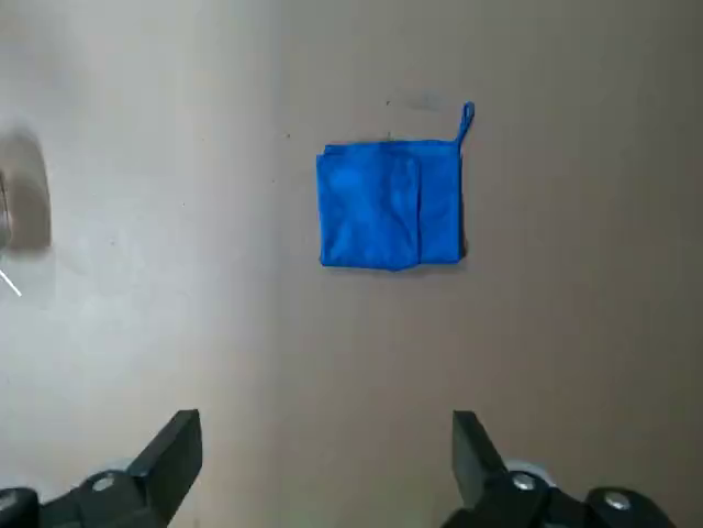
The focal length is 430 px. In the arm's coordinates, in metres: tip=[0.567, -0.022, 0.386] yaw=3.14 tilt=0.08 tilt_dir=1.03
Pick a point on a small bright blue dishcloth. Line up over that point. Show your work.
Small bright blue dishcloth: pixel (389, 195)
Spot straight below the gripper: (359, 255)
Error right in the image ≈ 0.036 m
Error up in the image ≈ 0.071 m
Image right, in the arm's axes = (cos(yaw), sin(yaw)) = (cos(3.14), sin(3.14)) = (-1.000, 0.002)
Image up, in the arm's axes = (-sin(yaw), cos(yaw)) = (-0.002, -1.000)
Move = error right * image right + error up * image up = 0.036 * (-1.000, 0.002) + 0.071 * (-0.002, -1.000) = (-0.036, -0.071) m
Target = tip + move = (0.567, -0.022) + (-0.036, -0.071) = (0.531, -0.093) m
Distance to move = sqrt((-0.036)^2 + (-0.071)^2) = 0.080 m
Lined up to begin with (within 0.02 m)? 0.080 >= 0.02, so no
